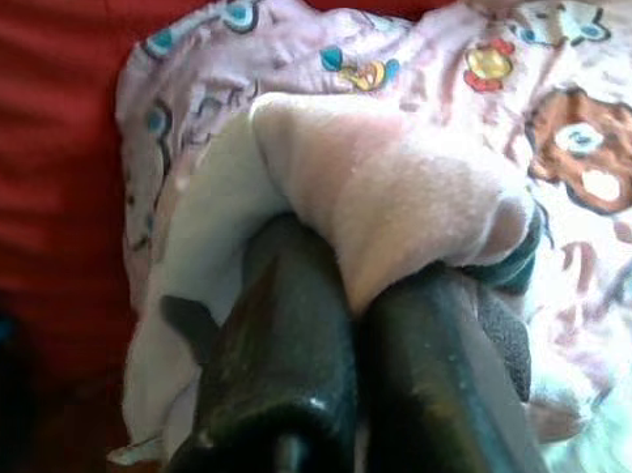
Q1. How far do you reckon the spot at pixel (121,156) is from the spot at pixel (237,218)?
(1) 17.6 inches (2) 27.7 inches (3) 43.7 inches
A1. 2

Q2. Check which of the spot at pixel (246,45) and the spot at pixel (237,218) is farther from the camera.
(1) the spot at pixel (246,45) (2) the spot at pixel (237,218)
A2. 1

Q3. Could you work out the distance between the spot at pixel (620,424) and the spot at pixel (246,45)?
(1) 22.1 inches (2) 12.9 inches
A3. 1

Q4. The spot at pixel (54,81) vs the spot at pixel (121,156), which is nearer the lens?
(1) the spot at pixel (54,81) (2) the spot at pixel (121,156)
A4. 1

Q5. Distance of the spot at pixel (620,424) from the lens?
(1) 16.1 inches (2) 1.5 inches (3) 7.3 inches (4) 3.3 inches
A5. 1

